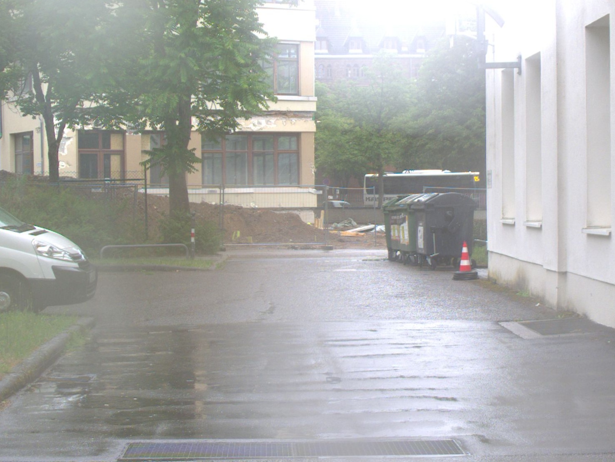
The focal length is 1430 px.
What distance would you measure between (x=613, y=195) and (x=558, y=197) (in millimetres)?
1857

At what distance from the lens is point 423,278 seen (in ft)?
79.9

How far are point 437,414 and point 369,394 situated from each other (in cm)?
111

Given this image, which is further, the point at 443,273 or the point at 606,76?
the point at 443,273

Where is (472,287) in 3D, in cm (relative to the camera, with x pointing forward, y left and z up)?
(2218, -255, -87)

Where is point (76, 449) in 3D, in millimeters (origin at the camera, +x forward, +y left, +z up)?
(8957, 1457, -1362)

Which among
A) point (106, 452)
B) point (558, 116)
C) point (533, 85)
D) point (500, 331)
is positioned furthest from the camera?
point (533, 85)

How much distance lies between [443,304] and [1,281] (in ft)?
18.9

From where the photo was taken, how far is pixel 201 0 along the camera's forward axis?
1382 inches

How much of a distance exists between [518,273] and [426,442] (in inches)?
496

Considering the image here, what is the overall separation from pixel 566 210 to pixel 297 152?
161 feet

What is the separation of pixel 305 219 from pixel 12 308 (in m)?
37.6

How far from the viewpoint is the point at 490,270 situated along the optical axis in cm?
2706

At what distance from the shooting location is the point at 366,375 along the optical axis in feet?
40.5

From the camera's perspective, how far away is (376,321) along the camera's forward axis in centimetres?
1692

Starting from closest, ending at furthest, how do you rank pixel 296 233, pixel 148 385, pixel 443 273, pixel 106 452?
1. pixel 106 452
2. pixel 148 385
3. pixel 443 273
4. pixel 296 233

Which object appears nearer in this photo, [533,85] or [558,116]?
[558,116]

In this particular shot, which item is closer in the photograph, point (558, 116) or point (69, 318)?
point (69, 318)

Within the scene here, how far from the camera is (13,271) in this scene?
17.3 m

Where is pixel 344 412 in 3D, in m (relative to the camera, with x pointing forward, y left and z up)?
(10.44, -0.27, -1.32)

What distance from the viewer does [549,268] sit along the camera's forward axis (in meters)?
19.1

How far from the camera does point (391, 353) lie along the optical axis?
14040 mm

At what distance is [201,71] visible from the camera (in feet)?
106
